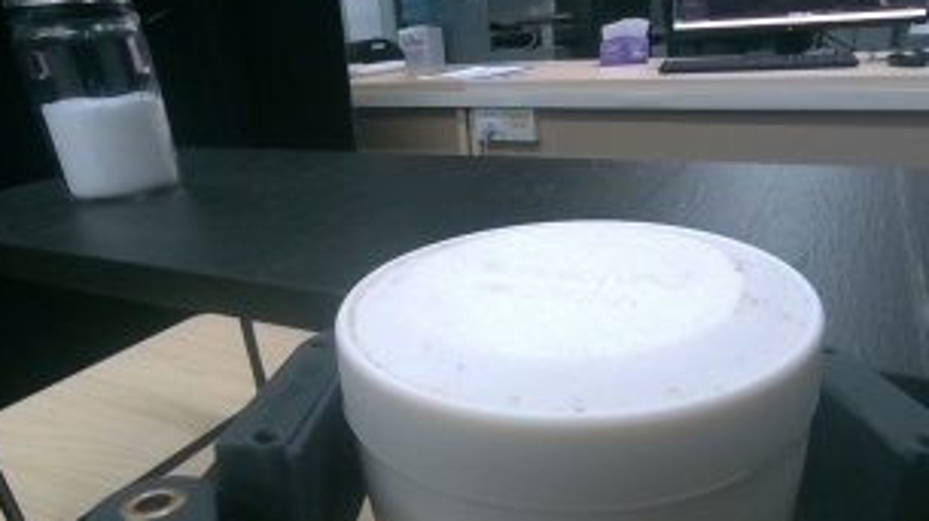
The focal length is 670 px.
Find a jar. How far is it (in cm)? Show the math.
Location: (68, 10)
Edge pixels: (32, 97), (151, 61)
Size in pixels = √((151 - 32)² + (97 - 61)²) = 124 px
Real size ≈ 5.4 cm
Depth = focal length × real size / size in pixels = 670 × 5.4 / 124 = 29.2 cm
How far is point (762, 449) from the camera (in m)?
0.06
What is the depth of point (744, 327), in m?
0.07
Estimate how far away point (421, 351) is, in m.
0.07
